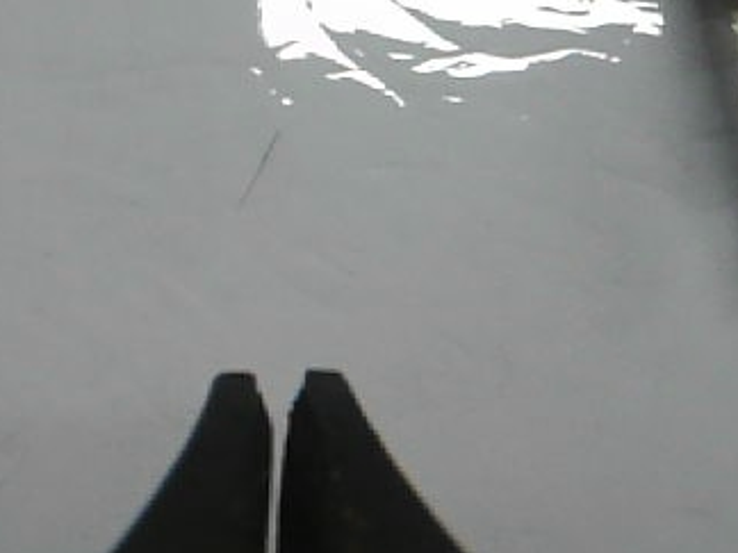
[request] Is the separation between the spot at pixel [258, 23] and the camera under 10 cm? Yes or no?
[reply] no
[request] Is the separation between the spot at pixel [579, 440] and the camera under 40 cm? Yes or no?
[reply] yes
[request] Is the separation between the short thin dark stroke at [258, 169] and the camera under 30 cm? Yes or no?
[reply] yes
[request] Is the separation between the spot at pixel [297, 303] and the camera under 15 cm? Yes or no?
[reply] no
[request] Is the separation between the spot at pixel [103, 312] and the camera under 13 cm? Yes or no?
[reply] no
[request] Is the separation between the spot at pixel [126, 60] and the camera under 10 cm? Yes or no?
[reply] no
